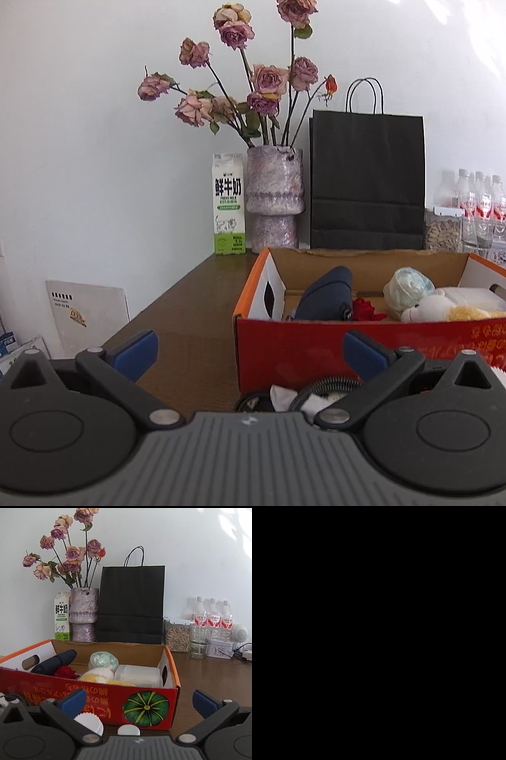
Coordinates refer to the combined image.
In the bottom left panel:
[request] Quick check: how far is the surface at 246,668 from the box seen at 100,697 (centimeters)?
[reply] I get 48.4 cm.
[request] Distance of the surface at 182,541 relative to the desk seen at 228,680 (centimeters)?
[reply] Roughly 61.1 cm in a straight line.
[request] depth check: the surface at 148,528 beyond the box seen at 100,697?
[reply] Yes.
[request] I'd like to know the distance between the surface at 150,741 and the surface at 148,528. (Unit: centimeters)
[reply] Best guess: 81.3 cm.
[request] From where this photo was taken, how far away is the desk seen at 228,680 (centimeters)?
[reply] Its depth is about 35.4 cm.
[request] Estimate depth: the surface at 150,741. (Unit: centimeters)
[reply] Maybe 5.0 cm.
